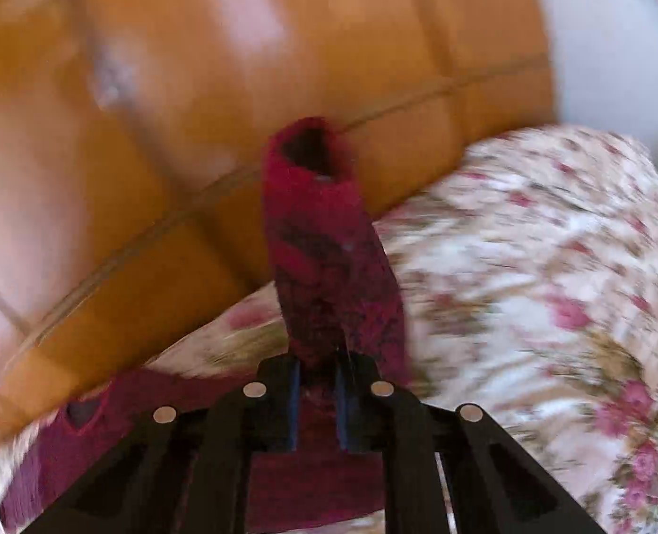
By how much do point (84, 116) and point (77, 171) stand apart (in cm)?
6.8

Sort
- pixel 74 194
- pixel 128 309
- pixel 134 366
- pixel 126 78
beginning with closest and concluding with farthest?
pixel 126 78
pixel 74 194
pixel 128 309
pixel 134 366

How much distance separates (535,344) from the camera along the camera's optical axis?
0.203m

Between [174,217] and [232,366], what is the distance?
19.7 cm

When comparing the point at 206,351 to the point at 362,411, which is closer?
the point at 362,411

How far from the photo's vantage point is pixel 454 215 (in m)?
0.335

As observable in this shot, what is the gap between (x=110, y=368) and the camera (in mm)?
405

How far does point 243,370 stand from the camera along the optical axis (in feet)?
0.944

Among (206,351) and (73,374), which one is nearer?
(206,351)

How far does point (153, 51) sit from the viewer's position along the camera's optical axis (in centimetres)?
20.7

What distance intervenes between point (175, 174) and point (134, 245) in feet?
0.371

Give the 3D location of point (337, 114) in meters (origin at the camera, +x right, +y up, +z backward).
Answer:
(0.013, 0.194, -0.333)

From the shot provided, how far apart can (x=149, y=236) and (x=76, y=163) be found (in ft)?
0.470

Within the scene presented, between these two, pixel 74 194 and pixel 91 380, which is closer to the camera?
pixel 74 194

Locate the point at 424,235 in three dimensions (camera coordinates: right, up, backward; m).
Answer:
(0.113, 0.037, -0.331)

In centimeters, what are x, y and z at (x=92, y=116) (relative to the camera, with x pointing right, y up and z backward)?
(-26.6, 17.3, -21.4)

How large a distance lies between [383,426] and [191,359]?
1.063ft

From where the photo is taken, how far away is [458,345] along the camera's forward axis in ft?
0.773

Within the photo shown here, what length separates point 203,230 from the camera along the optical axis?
35.2 cm

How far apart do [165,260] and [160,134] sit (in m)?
0.170

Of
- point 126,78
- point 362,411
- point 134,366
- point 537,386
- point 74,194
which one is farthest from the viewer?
point 134,366

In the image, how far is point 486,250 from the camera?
28.8 centimetres

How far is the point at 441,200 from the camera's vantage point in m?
0.358
